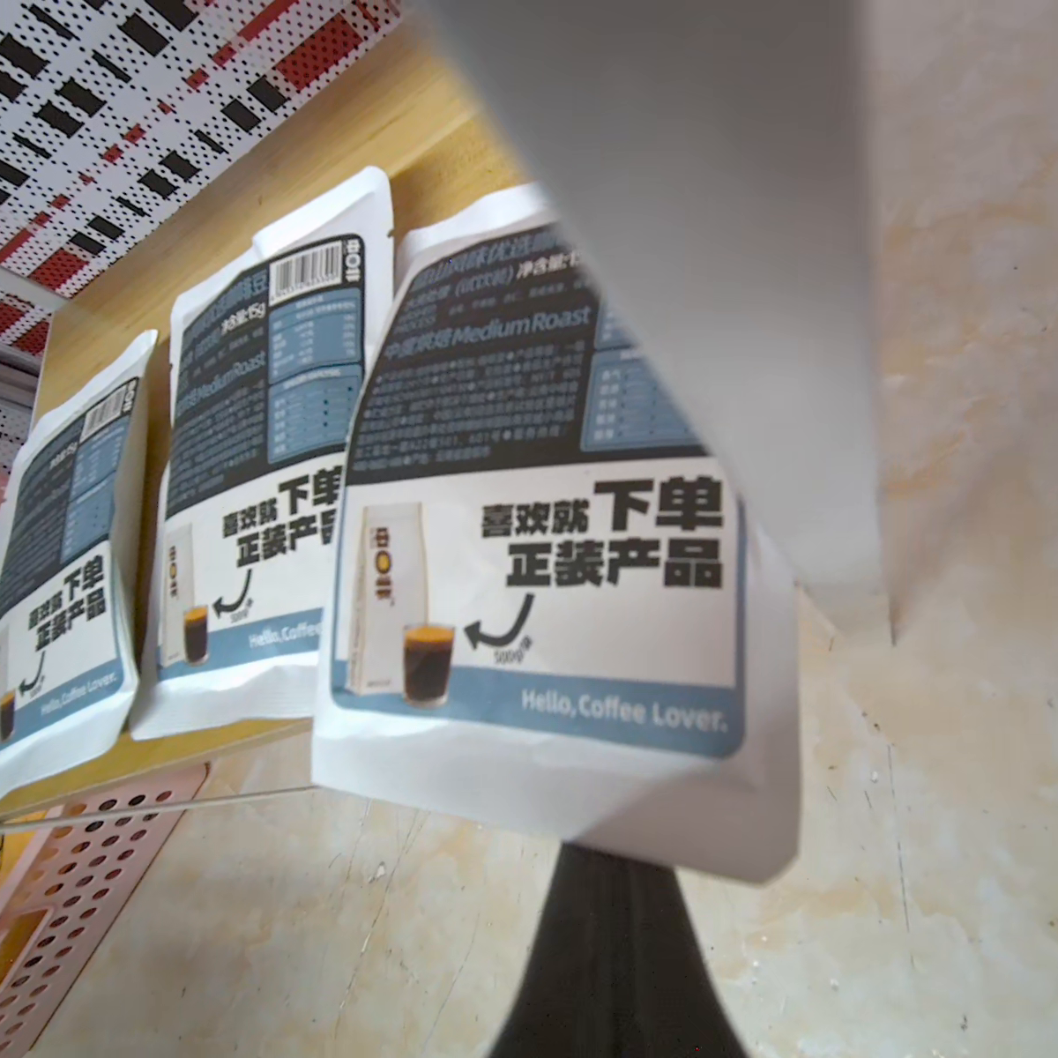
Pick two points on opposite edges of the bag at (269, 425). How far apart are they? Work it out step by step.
True size: about 12.6 cm
Edge pixels: (240, 720), (291, 215)
Size in pixels = sqrt((291 - 240)^2 + (720 - 215)^2) = 508 px
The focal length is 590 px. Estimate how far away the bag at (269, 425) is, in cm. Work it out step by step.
Distance = focal length * true size / size in pixels = 590 * 12.6 / 508 = 14.6 cm
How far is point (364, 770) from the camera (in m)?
0.111
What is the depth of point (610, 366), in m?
0.108
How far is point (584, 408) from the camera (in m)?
0.109
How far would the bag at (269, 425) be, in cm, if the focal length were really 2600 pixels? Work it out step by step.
Distance = focal length * true size / size in pixels = 2600 * 12.6 / 508 = 64.5 cm
